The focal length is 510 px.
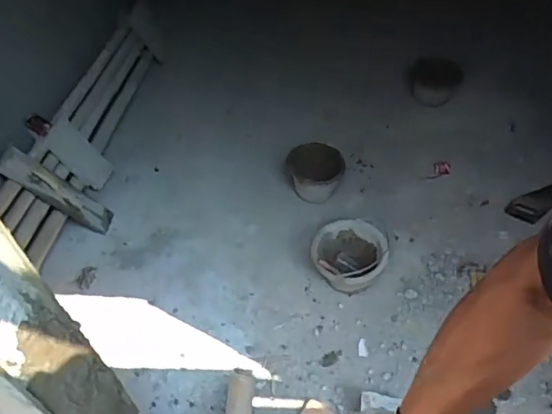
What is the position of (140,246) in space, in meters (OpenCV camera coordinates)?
(-0.578, 0.168, 2.196)

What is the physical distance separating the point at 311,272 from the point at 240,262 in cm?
33.7

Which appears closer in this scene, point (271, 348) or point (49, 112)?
point (271, 348)

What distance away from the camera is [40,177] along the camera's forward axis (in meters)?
2.02

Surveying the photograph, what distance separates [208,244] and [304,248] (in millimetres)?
411

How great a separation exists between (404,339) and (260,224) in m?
0.79

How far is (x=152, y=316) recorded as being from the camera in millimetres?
1916

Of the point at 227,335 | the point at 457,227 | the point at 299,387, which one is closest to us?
the point at 299,387

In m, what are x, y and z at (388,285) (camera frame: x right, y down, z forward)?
(0.409, 0.283, 1.863)

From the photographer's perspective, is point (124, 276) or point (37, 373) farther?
point (124, 276)

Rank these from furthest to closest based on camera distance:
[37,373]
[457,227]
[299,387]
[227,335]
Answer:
[457,227]
[227,335]
[299,387]
[37,373]

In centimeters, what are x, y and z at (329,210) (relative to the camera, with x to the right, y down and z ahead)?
(23.1, 1.4, 219.9)

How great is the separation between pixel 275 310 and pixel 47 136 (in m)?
1.23

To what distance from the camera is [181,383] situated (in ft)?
5.57

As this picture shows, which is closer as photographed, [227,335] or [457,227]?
[227,335]

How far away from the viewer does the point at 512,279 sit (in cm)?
40.3

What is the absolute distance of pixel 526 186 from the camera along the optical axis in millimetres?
2112

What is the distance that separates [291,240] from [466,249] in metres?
0.70

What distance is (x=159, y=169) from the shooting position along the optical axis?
8.177 feet

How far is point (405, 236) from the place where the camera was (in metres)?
2.02

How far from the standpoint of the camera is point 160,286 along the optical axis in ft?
6.59

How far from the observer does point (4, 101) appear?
2030mm

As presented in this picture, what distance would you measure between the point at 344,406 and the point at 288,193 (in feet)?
3.13
